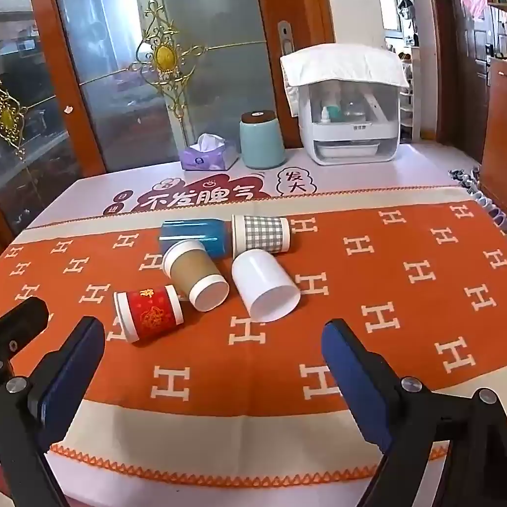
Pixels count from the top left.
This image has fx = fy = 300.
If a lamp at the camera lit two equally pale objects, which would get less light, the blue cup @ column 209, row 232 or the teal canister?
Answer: the teal canister
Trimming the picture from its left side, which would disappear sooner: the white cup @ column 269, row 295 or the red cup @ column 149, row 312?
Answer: the red cup
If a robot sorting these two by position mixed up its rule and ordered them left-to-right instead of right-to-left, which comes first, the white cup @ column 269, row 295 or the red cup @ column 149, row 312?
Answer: the red cup
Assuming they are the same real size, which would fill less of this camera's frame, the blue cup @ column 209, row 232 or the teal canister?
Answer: the teal canister
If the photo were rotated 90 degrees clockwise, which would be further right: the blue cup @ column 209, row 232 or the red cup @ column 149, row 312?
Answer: the blue cup
